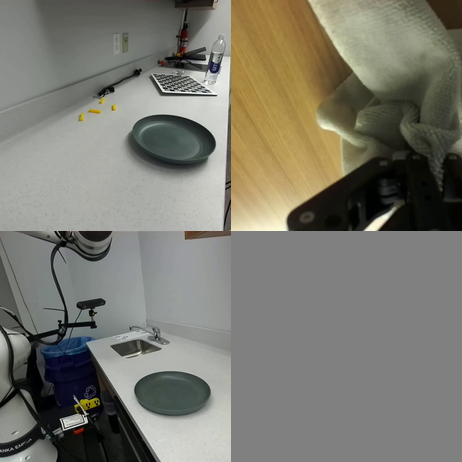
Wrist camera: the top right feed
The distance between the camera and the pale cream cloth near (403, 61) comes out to 15 centimeters.
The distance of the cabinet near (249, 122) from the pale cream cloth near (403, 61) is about 15 centimeters.
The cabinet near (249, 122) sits 23 centimeters from the camera.
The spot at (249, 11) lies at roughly 18 centimeters from the camera.
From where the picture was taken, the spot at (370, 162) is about 12 centimeters away.
